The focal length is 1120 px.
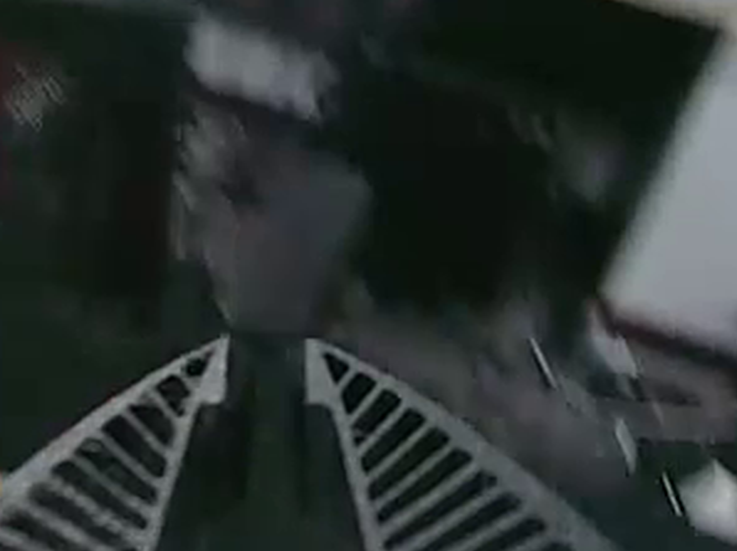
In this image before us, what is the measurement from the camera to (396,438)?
0.11 m

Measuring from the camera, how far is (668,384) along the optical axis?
56.60 inches

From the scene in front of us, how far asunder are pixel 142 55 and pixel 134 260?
0.12 metres

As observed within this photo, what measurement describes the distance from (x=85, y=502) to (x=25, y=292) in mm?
463

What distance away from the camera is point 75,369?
50.8cm

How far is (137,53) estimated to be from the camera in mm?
493

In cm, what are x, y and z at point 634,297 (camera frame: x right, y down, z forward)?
(42.9, 3.5, 183.1)

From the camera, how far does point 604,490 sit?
0.53 meters

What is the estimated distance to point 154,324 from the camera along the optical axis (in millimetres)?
544

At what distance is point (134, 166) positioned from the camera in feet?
1.78

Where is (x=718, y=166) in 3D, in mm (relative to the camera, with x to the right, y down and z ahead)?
(526, -164, 1689)

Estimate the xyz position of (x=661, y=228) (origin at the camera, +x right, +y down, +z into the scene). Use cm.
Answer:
(45.7, -7.4, 176.0)

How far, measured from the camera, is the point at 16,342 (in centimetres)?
51.4

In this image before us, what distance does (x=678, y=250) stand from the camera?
1.76 m
